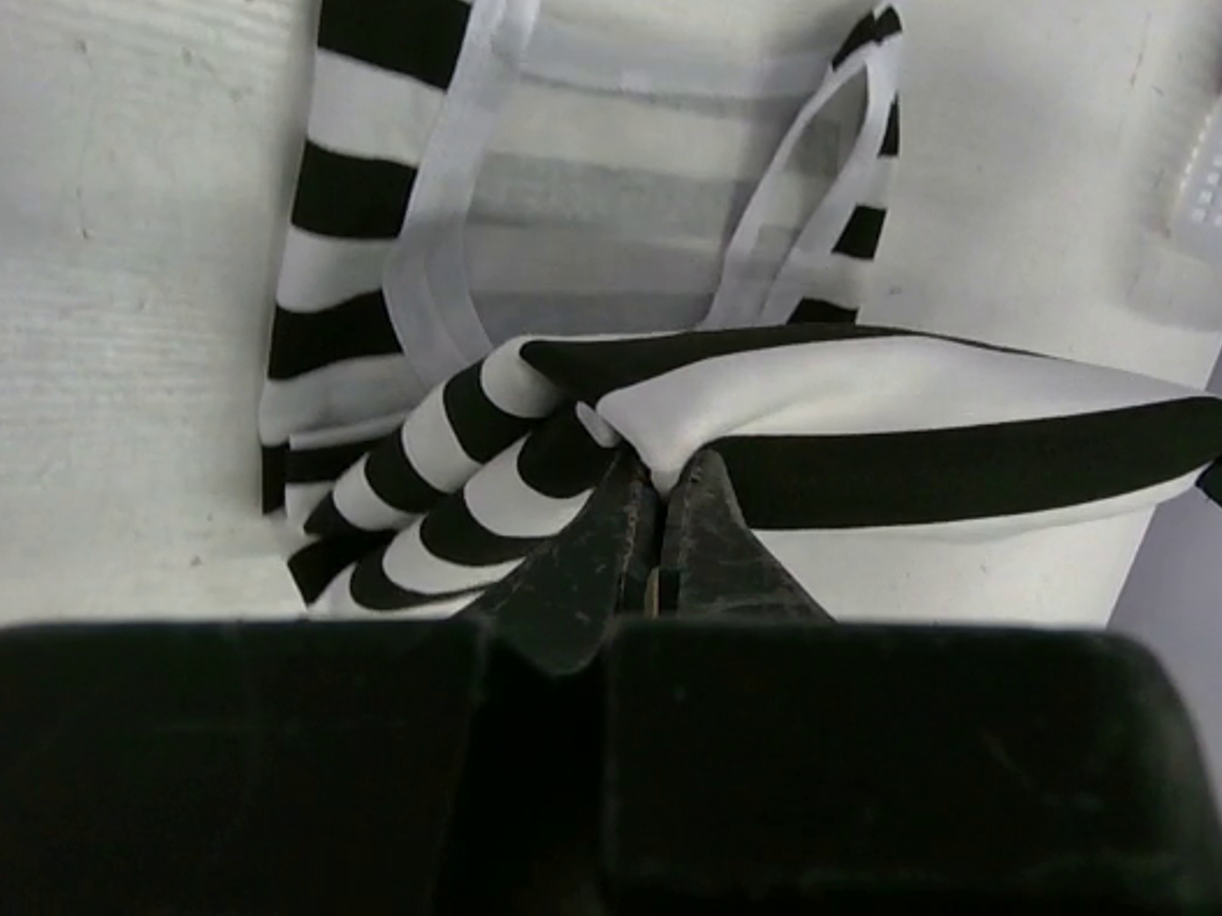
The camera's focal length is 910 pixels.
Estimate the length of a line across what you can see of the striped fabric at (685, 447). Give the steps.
True size ≈ 21.4 cm
Opposite edges: (323, 498), (1155, 382)
Apparent size = √((1155 − 323)² + (498 − 382)²) = 840 px
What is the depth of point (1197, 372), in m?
0.642
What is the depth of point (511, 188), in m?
0.250
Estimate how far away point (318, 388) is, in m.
0.233
